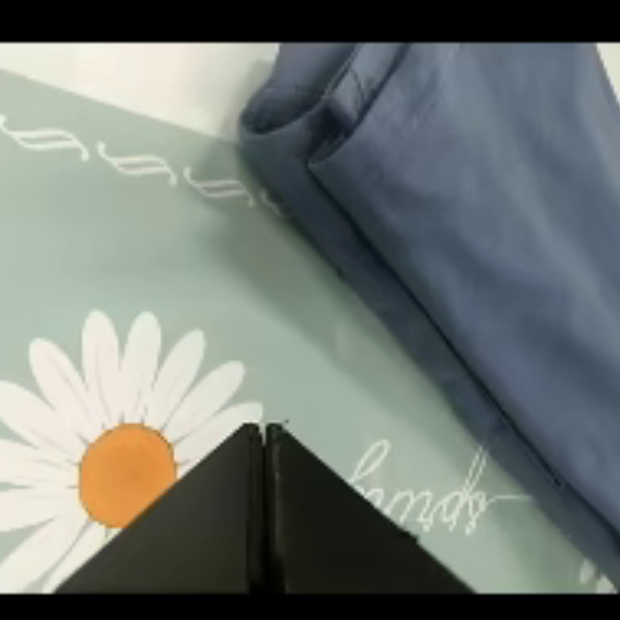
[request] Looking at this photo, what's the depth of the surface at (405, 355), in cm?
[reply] That's 36.1 centimeters.
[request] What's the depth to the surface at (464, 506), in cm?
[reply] About 38.2 centimeters from the camera.
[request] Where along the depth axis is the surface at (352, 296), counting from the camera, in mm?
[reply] 344 millimeters, roughly.
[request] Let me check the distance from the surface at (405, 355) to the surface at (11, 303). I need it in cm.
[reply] Looks like 17.7 centimeters.
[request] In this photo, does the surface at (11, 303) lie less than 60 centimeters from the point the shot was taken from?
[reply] Yes
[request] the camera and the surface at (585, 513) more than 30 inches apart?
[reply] No
